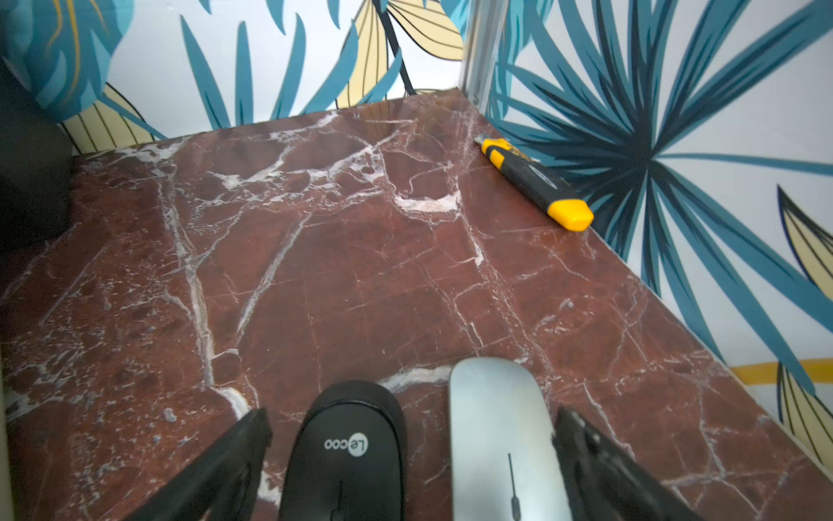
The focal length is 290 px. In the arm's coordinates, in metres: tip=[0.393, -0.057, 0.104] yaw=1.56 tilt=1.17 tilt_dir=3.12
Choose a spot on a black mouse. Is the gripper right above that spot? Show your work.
Black mouse: at (347, 450)
Going straight down, the gripper lands at: (407, 459)
Error right in the image ~ -0.029 m
Error up in the image ~ 0.002 m
Image right, in the arm's axes = (cos(yaw), sin(yaw)) = (cos(1.56), sin(1.56)) = (0.011, 1.000)
Image up, in the arm's axes = (-sin(yaw), cos(yaw)) = (-1.000, 0.011)
Move = error right * image right + error up * image up = -0.029 * (0.011, 1.000) + 0.002 * (-1.000, 0.011) = (-0.002, -0.029) m
New position = tip + move = (0.393, -0.057) + (-0.002, -0.029) = (0.391, -0.086) m
Distance to move = sqrt((-0.002)**2 + (-0.029)**2) = 0.029 m
Lined up (within 0.02 m)? 0.029 >= 0.02, so no
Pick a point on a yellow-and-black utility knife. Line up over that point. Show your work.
Yellow-and-black utility knife: at (536, 180)
Going straight down, the gripper lands at: (407, 459)
Error right in the image ~ 0.121 m
Error up in the image ~ 0.209 m
Image right, in the arm's axes = (cos(yaw), sin(yaw)) = (cos(1.56), sin(1.56)) = (0.011, 1.000)
Image up, in the arm's axes = (-sin(yaw), cos(yaw)) = (-1.000, 0.011)
Move = error right * image right + error up * image up = 0.121 * (0.011, 1.000) + 0.209 * (-1.000, 0.011) = (-0.208, 0.123) m
New position = tip + move = (0.393, -0.057) + (-0.208, 0.123) = (0.185, 0.066) m
Distance to move = sqrt((-0.208)**2 + 0.123**2) = 0.242 m
Lined up to begin with (within 0.02 m)? 0.242 >= 0.02, so no
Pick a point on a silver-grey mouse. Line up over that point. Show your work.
Silver-grey mouse: at (500, 442)
Going straight down, the gripper lands at: (407, 459)
Error right in the image ~ 0.049 m
Error up in the image ~ 0.008 m
Image right, in the arm's axes = (cos(yaw), sin(yaw)) = (cos(1.56), sin(1.56)) = (0.011, 1.000)
Image up, in the arm's axes = (-sin(yaw), cos(yaw)) = (-1.000, 0.011)
Move = error right * image right + error up * image up = 0.049 * (0.011, 1.000) + 0.008 * (-1.000, 0.011) = (-0.007, 0.049) m
New position = tip + move = (0.393, -0.057) + (-0.007, 0.049) = (0.386, -0.008) m
Distance to move = sqrt((-0.007)**2 + 0.049**2) = 0.049 m
Lined up to begin with (within 0.02 m)? 0.049 >= 0.02, so no
